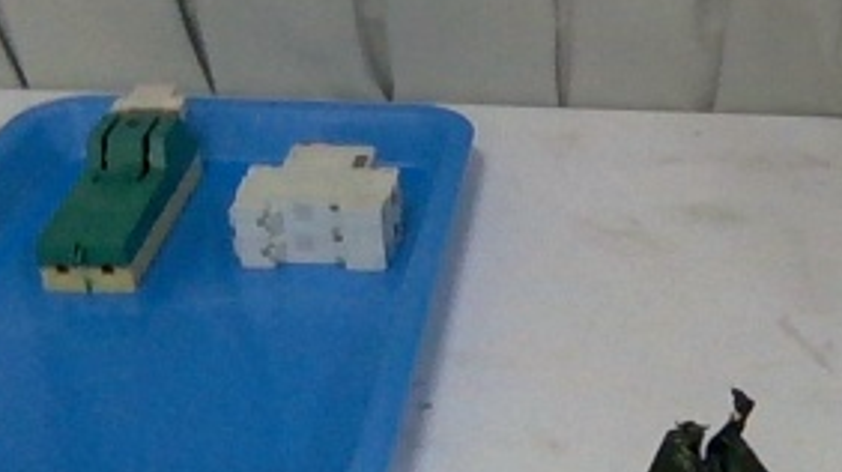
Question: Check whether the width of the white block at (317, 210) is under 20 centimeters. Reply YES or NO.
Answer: YES

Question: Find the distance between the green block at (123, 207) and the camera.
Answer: around 59.2 centimeters

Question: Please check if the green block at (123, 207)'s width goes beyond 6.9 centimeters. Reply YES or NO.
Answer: NO

